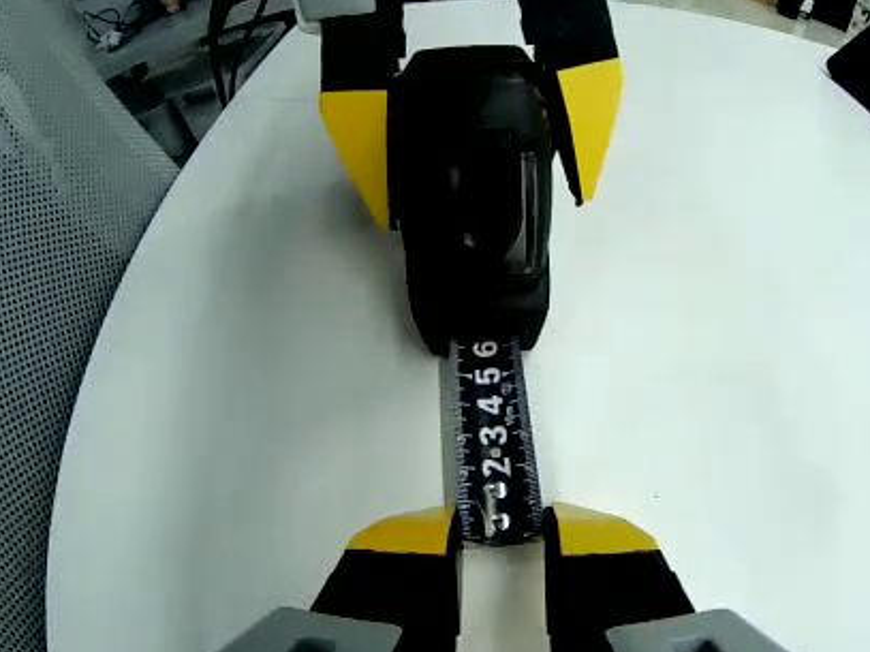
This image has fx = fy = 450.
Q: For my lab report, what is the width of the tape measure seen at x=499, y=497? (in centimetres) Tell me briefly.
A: The real-world width of the tape measure seen at x=499, y=497 is close to 2.3cm.
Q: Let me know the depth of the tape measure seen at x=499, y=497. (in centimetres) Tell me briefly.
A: The tape measure seen at x=499, y=497 has a depth from the camera of 11.8cm.
